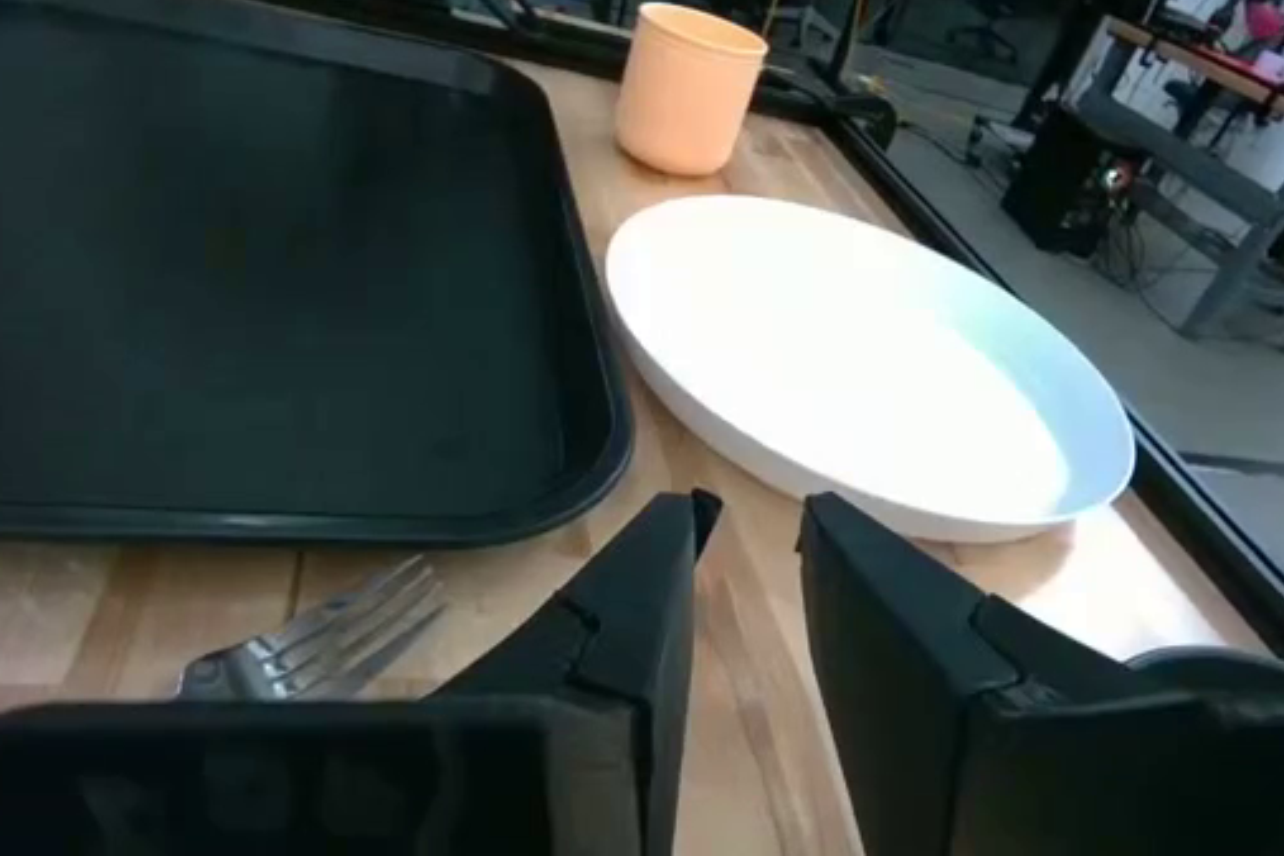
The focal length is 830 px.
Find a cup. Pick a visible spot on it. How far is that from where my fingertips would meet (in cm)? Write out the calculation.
Where the fingertips would meet: pixel (769, 542), depth ≈ 10.9 cm
Cup: pixel (695, 62), depth ≈ 50.6 cm
Ahead = object depth − fingertip depth = 50.6 − 10.9 = 39.7 cm
Right of the fingertips ≈ -0.7 cm
Down from the fingertips ≈ -22.8 cm
Distance = √(ahead² + right² + down²) = √(39.7² + (-0.7)² + (-22.8)²) = 45.8 cm
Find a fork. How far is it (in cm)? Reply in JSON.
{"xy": [327, 652], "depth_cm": 21.6}
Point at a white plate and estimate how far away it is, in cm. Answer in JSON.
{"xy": [862, 373], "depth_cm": 42.2}
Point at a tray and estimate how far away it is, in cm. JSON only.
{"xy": [244, 335], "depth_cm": 31.5}
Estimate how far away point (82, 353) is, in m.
0.28
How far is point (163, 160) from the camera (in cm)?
39.1
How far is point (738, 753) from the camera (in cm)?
24.5
